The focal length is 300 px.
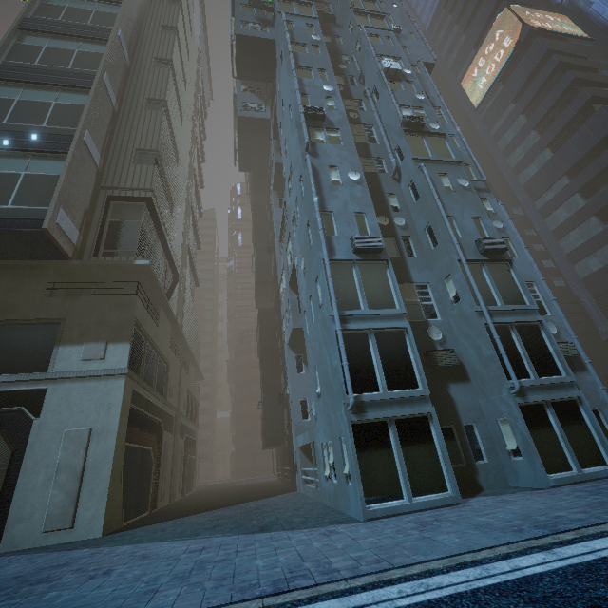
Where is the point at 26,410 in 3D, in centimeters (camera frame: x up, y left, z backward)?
(-443, 1153, -1261)

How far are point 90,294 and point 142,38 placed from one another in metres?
25.5

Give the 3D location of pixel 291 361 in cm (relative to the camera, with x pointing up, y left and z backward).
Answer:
(-393, 88, -2077)

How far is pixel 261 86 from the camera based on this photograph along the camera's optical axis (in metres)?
30.5

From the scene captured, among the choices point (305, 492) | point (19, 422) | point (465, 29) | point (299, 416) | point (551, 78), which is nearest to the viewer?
point (19, 422)

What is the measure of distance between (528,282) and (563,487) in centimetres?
988

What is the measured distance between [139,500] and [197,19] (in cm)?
5993

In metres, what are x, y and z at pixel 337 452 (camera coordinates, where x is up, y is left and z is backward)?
(-4.99, -1.13, -10.20)

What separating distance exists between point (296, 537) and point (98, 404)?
34.6 feet

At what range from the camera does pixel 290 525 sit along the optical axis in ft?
28.9

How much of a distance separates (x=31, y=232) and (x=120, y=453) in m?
10.5

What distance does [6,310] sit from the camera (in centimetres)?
1434

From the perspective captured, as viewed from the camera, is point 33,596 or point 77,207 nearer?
point 33,596

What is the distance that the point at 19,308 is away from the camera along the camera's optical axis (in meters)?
14.5

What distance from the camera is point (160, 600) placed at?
464 centimetres

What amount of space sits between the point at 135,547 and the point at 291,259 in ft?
49.7

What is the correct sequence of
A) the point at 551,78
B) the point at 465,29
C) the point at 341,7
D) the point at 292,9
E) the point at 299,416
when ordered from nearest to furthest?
the point at 299,416, the point at 292,9, the point at 341,7, the point at 551,78, the point at 465,29

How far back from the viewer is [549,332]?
39.7 ft

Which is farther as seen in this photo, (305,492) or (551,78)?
(551,78)

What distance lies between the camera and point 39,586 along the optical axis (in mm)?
6141

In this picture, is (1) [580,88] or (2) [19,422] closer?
(2) [19,422]

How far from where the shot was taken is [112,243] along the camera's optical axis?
58.2 feet

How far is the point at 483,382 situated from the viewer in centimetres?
1172
